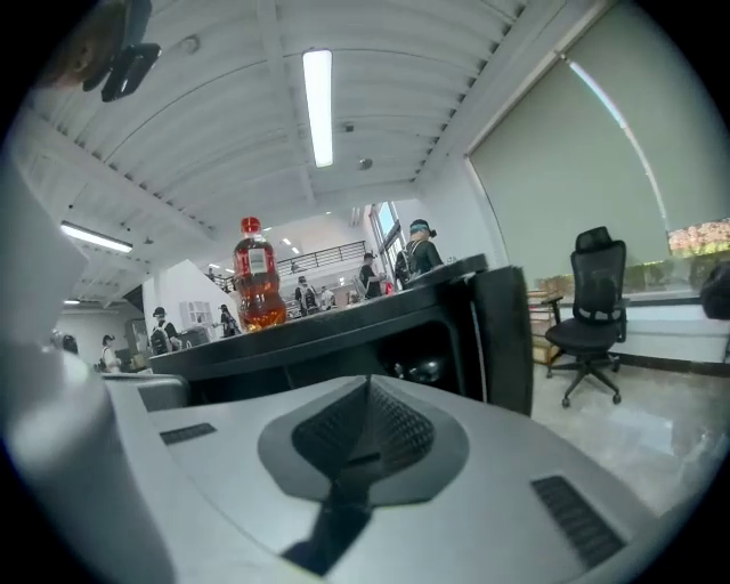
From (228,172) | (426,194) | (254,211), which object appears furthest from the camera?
(426,194)

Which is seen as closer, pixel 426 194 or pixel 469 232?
pixel 469 232

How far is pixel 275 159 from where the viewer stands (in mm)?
1586

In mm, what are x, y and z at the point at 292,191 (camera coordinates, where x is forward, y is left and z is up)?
(2267, 1137, 1488)

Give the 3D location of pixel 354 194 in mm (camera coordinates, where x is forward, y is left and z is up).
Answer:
(2694, 235, 1614)

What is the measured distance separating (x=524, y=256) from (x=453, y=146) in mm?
1679

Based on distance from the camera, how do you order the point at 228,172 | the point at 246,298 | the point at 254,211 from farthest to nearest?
the point at 254,211, the point at 228,172, the point at 246,298

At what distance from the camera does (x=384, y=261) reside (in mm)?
5859

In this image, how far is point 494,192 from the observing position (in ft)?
5.545

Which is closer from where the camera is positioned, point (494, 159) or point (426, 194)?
point (494, 159)

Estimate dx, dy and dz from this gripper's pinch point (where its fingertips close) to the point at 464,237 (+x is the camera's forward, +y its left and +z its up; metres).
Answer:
(2.141, -1.407, 0.804)

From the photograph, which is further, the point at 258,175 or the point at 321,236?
the point at 321,236

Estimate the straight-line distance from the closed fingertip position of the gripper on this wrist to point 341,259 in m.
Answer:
5.565

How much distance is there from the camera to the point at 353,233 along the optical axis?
5551mm

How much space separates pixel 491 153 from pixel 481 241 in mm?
1125

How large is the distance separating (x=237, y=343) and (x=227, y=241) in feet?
11.592

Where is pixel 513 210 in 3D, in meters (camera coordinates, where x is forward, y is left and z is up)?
(1.524, -1.676, 0.913)

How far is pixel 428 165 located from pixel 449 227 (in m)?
1.074

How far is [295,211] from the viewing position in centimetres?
255.9

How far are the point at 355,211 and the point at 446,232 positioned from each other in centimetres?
360.0

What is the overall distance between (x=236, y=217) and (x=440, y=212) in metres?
3.366

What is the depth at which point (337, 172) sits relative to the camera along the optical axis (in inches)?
86.33

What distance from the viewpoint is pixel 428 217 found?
2.959m

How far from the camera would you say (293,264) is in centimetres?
524.6

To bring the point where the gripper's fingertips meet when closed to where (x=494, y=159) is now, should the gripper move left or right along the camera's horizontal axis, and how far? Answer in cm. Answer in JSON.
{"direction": "right", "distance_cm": 151.9}

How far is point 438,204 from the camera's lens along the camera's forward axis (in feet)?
8.438
